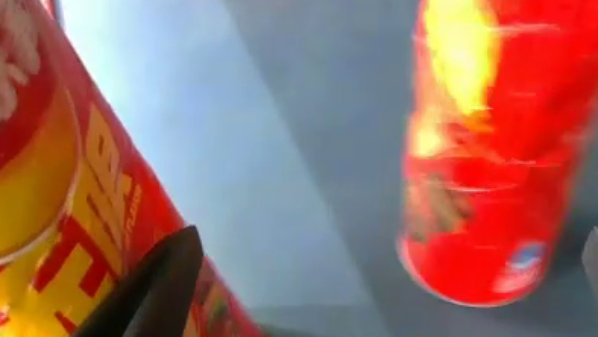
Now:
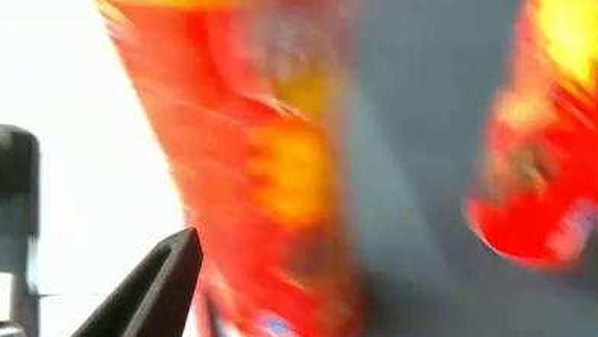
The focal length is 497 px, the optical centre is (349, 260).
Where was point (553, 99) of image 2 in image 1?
[452, 127]
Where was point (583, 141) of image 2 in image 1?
[499, 175]
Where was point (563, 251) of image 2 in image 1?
[511, 290]
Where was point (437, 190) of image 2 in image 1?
[366, 221]
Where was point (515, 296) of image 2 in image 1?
out of view
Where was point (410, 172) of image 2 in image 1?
[334, 202]
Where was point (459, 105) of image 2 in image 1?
[386, 113]
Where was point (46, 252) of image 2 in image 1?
out of view
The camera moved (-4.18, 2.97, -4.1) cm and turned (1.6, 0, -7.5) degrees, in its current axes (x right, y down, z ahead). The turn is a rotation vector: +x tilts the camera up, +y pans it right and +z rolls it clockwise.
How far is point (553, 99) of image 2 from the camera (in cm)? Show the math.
Match in image 1: (452, 127)
Lens distortion: small
Corrected for the turn = (452, 127) rotated by (-1.6, 0, 7.5) degrees = (467, 156)
Disparity in x = 467 - 553 = -86 px
Pixels from centre = 467 - 349 = 118 px
Depth = (focal length × move right - pixels from centre × move ahead) / disparity = (497 × (-4.18) - 118 × (-4.1)) / (-86) = (-2077.46 - (-483.8)) / (-86) = -1593.66 / (-86) = 18.5 cm
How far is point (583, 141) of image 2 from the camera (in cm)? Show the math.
Match in image 1: (499, 175)
Lens distortion: small
Corrected for the turn = (499, 175) rotated by (-1.6, 0, 7.5) degrees = (507, 209)
Disparity in x = 507 - 583 = -76 px
Pixels from centre = 507 - 349 = 158 px
Depth = (focal length × move right - pixels from centre × move ahead) / disparity = (497 × (-4.18) - 158 × (-4.1)) / (-76) = (-2077.46 - (-647.8)) / (-76) = -1429.66 / (-76) = 18.8 cm
